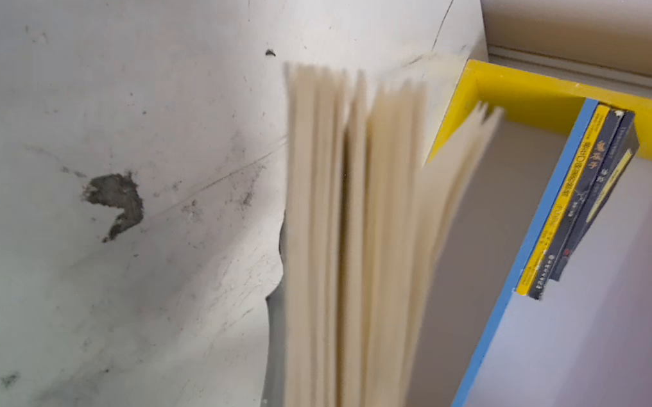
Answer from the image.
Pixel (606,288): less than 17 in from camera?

No

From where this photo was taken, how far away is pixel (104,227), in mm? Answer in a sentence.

Pixel (104,227) sits 161 mm from the camera.

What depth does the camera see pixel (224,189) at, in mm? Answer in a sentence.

Pixel (224,189) has a depth from the camera of 221 mm.

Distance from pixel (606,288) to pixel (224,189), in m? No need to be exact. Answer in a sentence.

The segment joining pixel (224,189) and pixel (606,288) has a length of 0.63 m.

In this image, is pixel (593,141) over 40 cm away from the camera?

Yes

